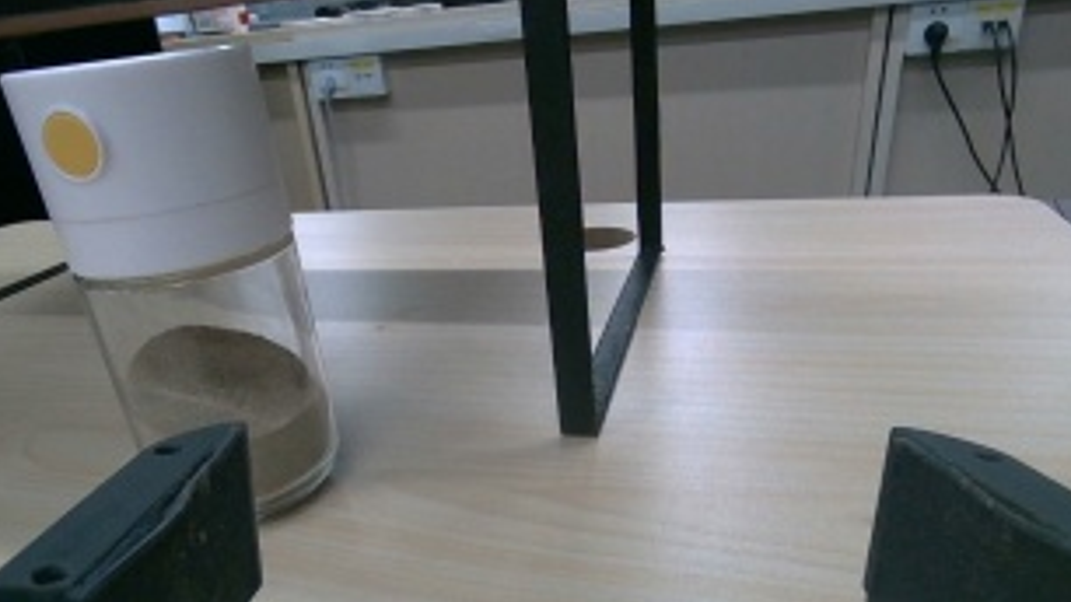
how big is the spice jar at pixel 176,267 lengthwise Approximately 15.6 centimeters
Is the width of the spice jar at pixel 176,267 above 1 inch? Yep
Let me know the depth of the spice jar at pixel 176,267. Approximately 23.8 centimeters
